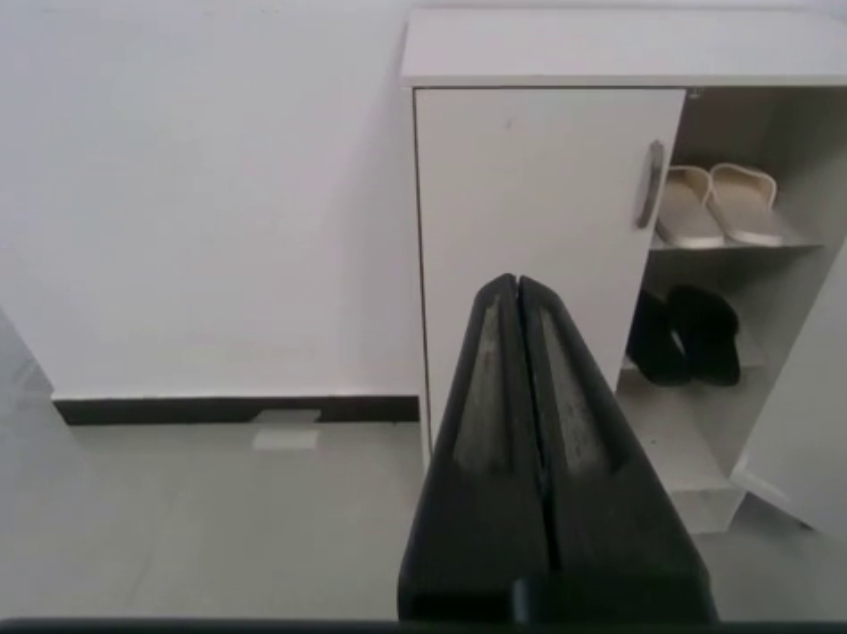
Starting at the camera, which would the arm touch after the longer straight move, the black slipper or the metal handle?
the black slipper
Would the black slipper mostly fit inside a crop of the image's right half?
yes
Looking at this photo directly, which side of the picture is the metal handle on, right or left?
right
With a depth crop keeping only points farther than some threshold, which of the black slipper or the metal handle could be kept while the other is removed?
the black slipper
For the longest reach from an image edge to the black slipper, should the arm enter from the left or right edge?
left
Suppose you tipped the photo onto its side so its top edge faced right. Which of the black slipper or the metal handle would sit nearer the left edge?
the black slipper
